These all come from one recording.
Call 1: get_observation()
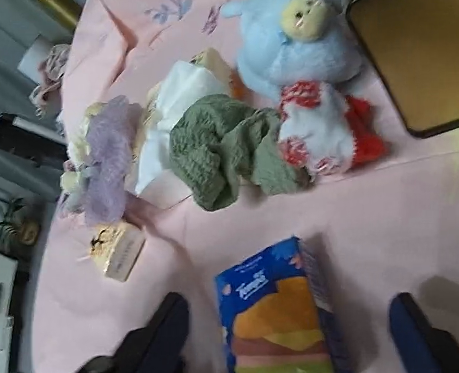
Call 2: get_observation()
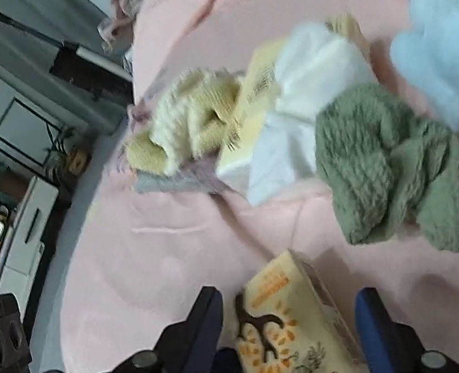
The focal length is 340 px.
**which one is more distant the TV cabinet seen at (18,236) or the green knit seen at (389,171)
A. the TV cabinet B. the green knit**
A. the TV cabinet

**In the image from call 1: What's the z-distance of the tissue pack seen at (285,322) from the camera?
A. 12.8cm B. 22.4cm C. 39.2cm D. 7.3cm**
A. 12.8cm

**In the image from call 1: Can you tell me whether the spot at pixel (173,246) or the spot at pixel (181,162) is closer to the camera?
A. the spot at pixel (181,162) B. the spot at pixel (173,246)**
A. the spot at pixel (181,162)

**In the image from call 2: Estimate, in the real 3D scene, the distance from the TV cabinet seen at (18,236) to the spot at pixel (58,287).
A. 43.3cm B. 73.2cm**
A. 43.3cm

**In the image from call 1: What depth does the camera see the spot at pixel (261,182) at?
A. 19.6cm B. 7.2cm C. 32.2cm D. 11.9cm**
A. 19.6cm

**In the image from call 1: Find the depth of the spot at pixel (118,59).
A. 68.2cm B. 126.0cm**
A. 68.2cm

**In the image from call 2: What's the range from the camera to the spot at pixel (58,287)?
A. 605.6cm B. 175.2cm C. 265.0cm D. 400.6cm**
B. 175.2cm

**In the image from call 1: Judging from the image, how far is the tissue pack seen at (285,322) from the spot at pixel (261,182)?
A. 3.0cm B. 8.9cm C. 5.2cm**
B. 8.9cm

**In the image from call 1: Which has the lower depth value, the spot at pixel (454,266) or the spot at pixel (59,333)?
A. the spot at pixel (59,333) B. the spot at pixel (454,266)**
B. the spot at pixel (454,266)

